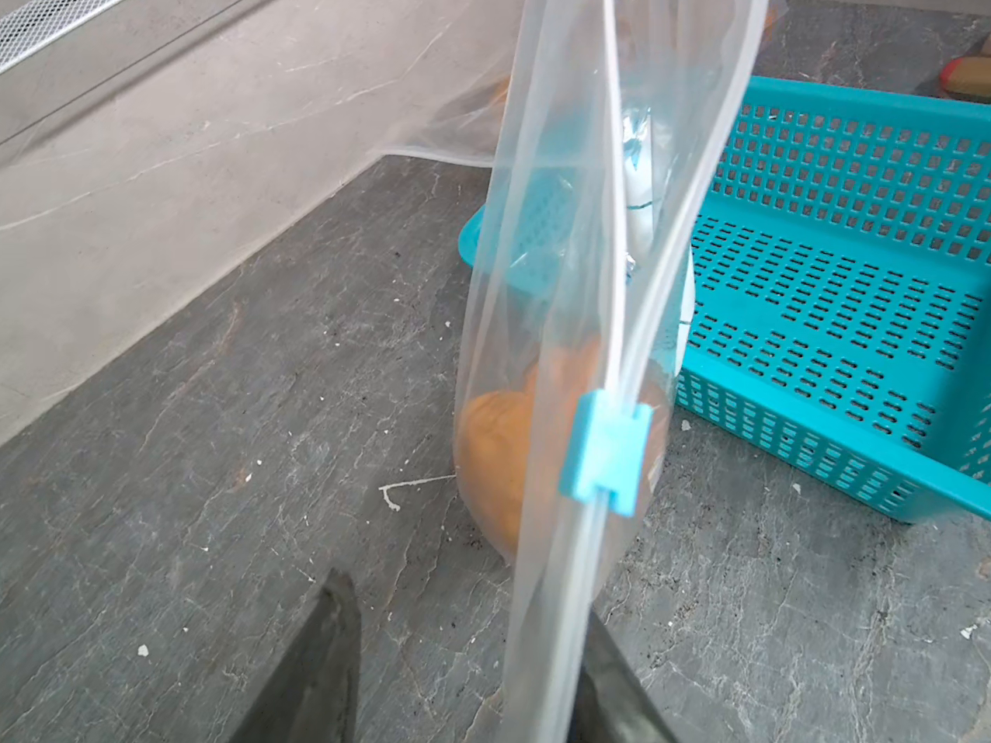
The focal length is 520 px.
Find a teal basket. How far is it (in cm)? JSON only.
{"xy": [943, 257], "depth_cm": 38.0}
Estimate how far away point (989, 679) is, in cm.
25.5
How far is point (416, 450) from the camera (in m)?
0.418
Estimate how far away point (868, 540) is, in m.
0.301
